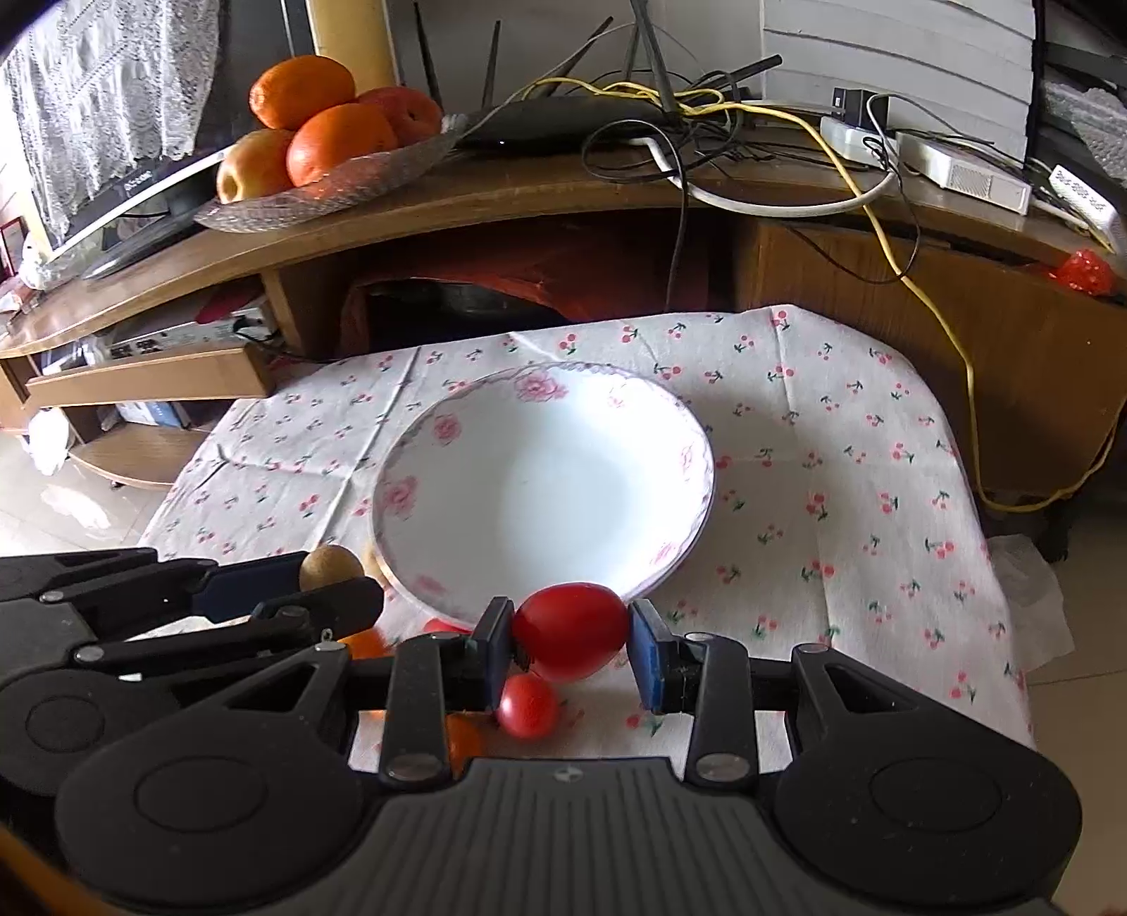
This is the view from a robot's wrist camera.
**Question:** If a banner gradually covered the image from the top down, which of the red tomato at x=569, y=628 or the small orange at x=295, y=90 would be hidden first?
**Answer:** the small orange

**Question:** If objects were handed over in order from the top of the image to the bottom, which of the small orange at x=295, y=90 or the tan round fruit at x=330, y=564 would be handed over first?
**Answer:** the small orange

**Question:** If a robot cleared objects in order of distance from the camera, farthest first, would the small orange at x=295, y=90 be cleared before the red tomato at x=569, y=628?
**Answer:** yes

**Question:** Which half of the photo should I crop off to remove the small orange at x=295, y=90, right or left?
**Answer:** left

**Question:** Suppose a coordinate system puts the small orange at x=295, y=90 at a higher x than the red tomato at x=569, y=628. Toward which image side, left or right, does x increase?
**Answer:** left

